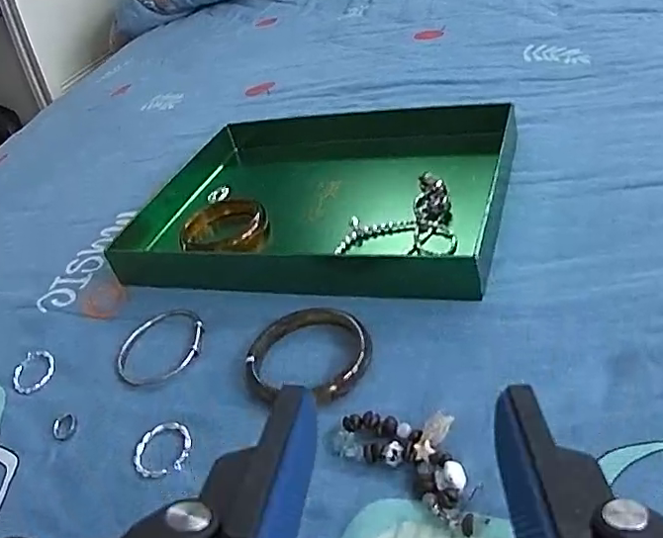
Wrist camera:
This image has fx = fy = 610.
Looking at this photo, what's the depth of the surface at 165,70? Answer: Its depth is about 1059 millimetres.
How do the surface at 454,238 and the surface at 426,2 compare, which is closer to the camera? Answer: The surface at 454,238.
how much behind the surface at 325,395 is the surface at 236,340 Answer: About 65 millimetres further away.
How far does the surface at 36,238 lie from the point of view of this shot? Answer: 631 millimetres from the camera.
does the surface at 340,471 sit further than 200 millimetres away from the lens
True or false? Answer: True
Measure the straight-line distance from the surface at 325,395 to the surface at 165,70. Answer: Approximately 900 millimetres.
